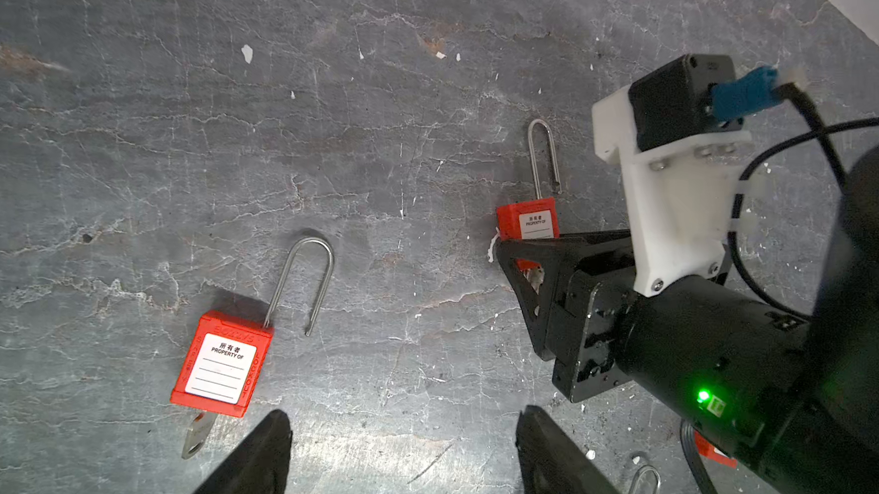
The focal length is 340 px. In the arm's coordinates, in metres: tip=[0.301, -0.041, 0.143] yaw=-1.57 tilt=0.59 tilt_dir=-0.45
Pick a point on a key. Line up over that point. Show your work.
Key: at (197, 435)
Where the gripper would land: (345, 335)
Offset right in the image: about -0.082 m
Offset up in the image: about -0.044 m
Image right, in the arm's axes = (cos(yaw), sin(yaw)) = (cos(-1.57), sin(-1.57)) = (0.001, -1.000)
Image up, in the arm's axes = (-sin(yaw), cos(yaw)) = (1.000, 0.001)
Move = offset right * image right + offset up * image up = -0.082 * (0.001, -1.000) + (-0.044) * (1.000, 0.001) = (-0.044, 0.082) m
Target = tip + move = (0.301, -0.041) + (-0.044, 0.082) = (0.257, 0.041) m
Length of the move = sqrt((-0.044)^2 + 0.082^2) = 0.093 m
Already lined up (within 0.02 m)? 0.093 >= 0.02, so no
